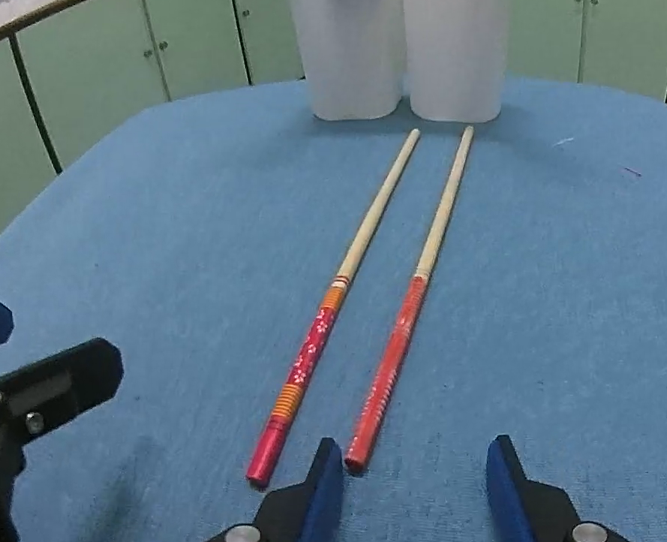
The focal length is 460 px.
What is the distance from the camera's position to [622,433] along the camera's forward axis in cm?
11.3

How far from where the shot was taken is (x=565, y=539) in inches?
2.53

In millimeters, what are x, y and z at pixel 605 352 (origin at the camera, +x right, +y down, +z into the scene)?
(93, 27, 137)

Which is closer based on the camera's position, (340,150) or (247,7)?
(340,150)

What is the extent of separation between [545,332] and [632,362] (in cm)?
3.4

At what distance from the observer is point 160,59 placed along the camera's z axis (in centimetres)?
147.1

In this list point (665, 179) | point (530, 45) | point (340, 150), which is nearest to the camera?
point (665, 179)

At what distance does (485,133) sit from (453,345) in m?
0.18

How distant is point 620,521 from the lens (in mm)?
92

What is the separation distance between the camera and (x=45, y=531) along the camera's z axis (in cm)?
12.0

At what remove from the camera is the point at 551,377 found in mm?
135

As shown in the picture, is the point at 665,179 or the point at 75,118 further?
the point at 75,118

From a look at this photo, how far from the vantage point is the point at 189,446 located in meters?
0.14

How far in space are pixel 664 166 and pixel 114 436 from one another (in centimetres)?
32.7

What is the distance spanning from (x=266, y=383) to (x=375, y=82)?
23.9 cm

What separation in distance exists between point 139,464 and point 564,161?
263mm

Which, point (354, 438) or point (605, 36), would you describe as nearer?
point (354, 438)

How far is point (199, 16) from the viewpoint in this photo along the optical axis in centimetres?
155.5

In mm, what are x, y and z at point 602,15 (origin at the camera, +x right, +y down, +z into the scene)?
(945, -1016, 1330)

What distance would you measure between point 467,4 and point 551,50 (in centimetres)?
167.1

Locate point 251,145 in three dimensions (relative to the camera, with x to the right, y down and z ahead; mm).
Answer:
(-61, -92, 326)

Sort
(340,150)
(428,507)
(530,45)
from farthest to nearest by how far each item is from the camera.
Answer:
(530,45)
(340,150)
(428,507)

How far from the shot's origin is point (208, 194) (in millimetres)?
276
